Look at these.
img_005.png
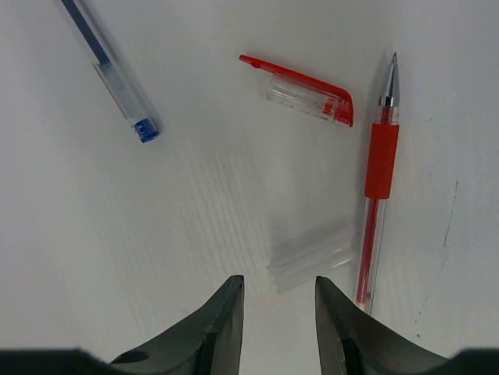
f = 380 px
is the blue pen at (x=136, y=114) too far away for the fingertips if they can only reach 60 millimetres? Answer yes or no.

yes

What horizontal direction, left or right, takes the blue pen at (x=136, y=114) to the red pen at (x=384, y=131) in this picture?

right

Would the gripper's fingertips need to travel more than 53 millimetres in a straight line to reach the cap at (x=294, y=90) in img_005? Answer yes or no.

yes

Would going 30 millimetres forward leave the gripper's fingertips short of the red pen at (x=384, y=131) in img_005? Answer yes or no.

yes

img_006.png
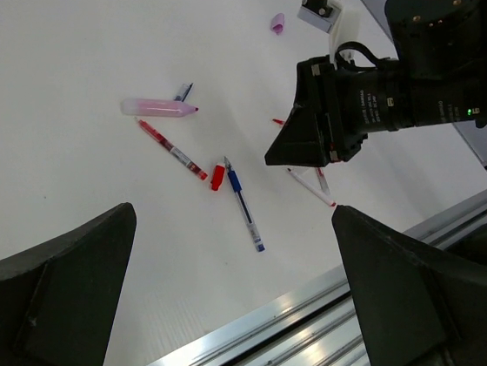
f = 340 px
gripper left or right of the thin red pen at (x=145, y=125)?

right

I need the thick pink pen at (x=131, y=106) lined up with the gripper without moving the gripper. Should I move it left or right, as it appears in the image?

right

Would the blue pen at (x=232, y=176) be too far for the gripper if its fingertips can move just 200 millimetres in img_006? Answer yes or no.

yes

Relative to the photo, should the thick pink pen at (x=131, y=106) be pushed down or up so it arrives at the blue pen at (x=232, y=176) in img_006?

down

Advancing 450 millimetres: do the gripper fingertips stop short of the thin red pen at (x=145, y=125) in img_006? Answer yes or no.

no

